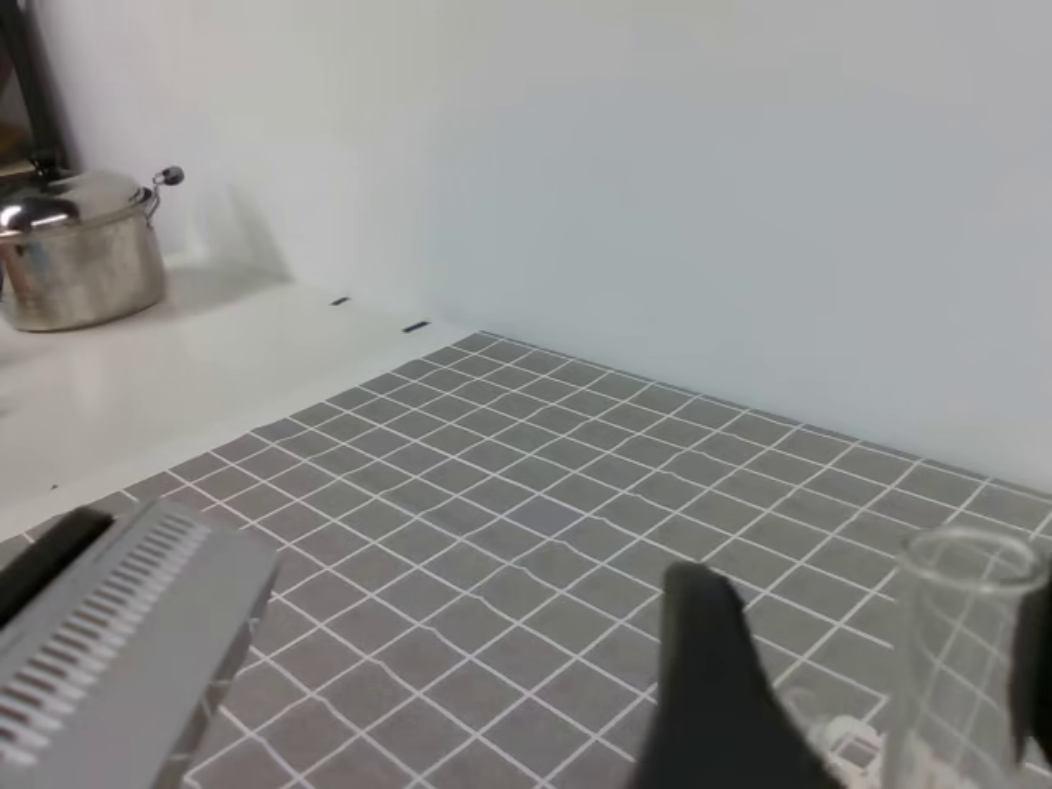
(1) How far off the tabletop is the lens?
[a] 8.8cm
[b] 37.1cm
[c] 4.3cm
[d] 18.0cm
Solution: b
